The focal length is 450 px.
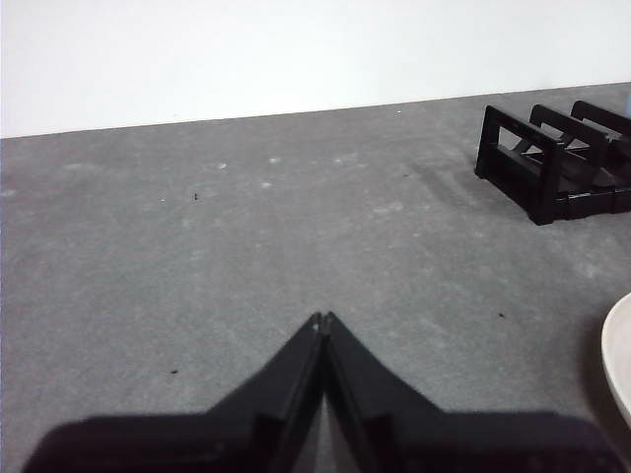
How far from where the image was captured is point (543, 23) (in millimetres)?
740

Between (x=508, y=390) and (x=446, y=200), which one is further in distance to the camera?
(x=446, y=200)

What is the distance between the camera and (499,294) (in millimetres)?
329

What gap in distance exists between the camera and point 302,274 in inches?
14.13

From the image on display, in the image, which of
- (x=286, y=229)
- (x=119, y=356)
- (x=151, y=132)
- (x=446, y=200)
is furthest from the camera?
(x=151, y=132)

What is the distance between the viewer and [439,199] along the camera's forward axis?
18.10 inches

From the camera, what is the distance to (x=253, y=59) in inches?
27.23

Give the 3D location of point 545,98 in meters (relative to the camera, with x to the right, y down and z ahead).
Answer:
(0.373, -0.233, 0.754)

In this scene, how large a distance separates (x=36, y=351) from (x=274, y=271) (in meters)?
0.170

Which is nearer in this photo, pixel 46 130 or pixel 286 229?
pixel 286 229

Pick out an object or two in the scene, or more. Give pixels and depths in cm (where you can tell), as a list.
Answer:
- plate rack (552, 163): 38.0 cm
- yellow plate (620, 360)

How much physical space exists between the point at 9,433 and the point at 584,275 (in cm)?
39.2

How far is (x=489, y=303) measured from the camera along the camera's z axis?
0.321m

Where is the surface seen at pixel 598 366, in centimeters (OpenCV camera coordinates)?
(16.5, 7.7, 26.9)

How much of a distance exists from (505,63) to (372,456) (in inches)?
32.67

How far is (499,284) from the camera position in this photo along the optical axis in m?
0.339

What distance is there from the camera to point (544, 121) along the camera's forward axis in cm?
46.7

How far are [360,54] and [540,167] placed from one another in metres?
0.390
